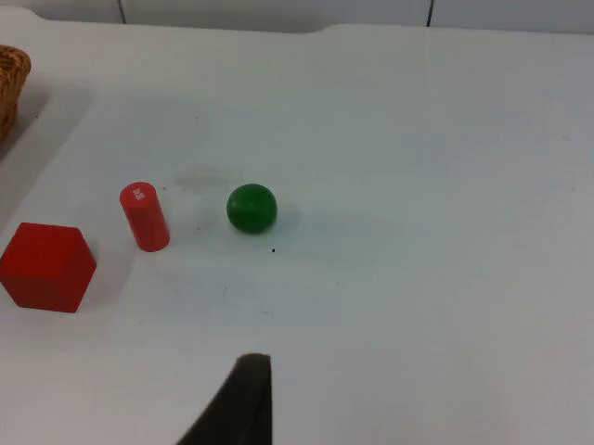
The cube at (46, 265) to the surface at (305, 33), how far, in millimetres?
The distance is about 484 mm.

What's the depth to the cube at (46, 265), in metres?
0.426 m from the camera.

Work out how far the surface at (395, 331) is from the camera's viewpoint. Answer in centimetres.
Somewhere near 44.4 cm.

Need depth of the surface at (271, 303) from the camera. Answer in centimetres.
The depth is 46.1 cm.

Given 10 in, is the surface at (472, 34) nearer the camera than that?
No.

